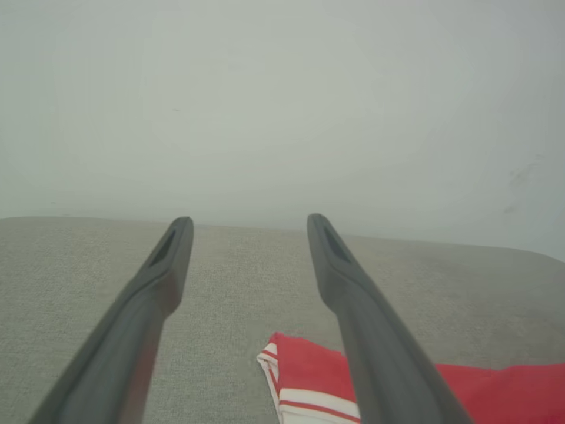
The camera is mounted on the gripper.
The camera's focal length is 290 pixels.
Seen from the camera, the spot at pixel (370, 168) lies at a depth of 671 millimeters.
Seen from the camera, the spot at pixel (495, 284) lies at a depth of 450 millimeters.
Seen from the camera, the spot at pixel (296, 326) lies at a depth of 313 millimeters.
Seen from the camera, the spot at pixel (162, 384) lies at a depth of 235 millimeters.
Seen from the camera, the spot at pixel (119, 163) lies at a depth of 593 millimeters.
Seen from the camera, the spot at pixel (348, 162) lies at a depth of 657 millimeters.
